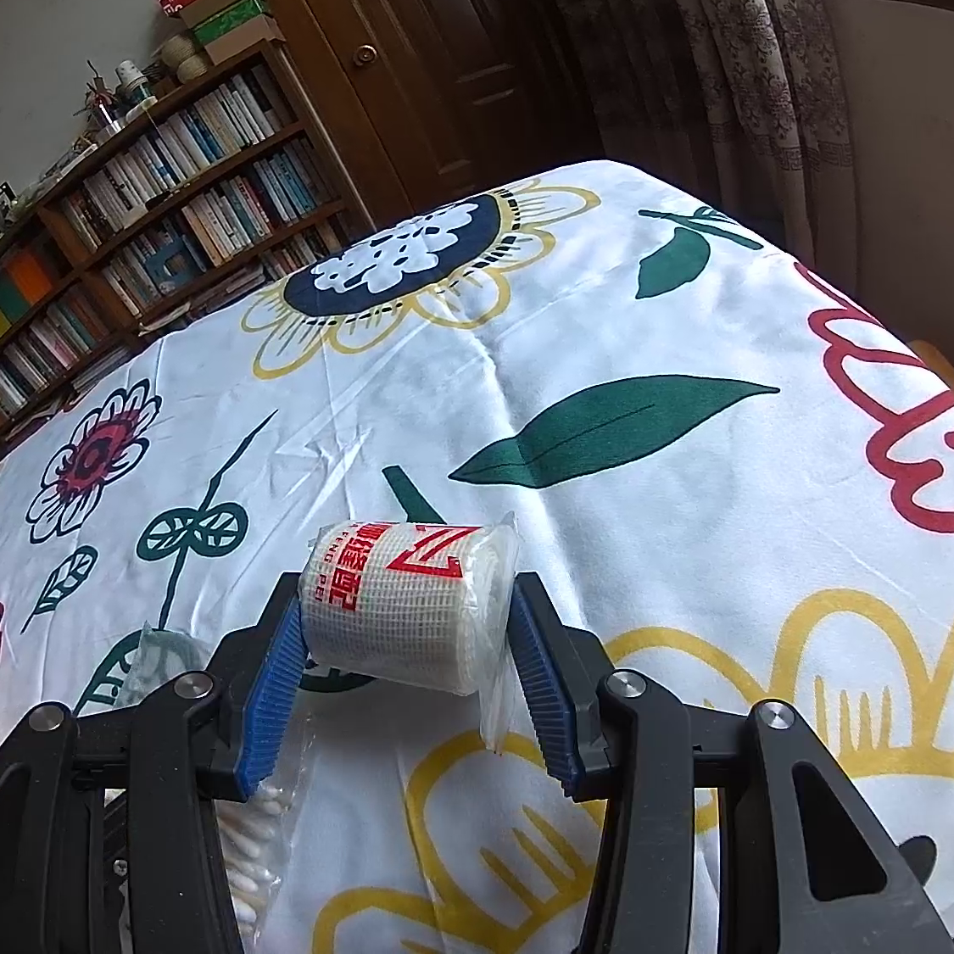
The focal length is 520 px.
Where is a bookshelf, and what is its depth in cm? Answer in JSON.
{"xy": [224, 190], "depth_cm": 127.6}
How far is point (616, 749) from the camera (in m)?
0.067
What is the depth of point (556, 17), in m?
1.124
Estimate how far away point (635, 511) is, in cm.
13.8
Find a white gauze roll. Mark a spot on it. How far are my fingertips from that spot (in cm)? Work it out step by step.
Where the fingertips would meet: at (418, 593), depth ~ 12.9 cm
White gauze roll: at (398, 599), depth ~ 10.0 cm
Forward = object depth - fingertip depth = 10.0 - 12.9 = -2.9 cm
Right of the fingertips ~ -0.4 cm
Down from the fingertips ~ -0.7 cm
Straight-line distance = sqrt(forward**2 + right**2 + down**2) = sqrt((-2.9)**2 + (-0.4)**2 + (-0.7)**2) = 3.0 cm
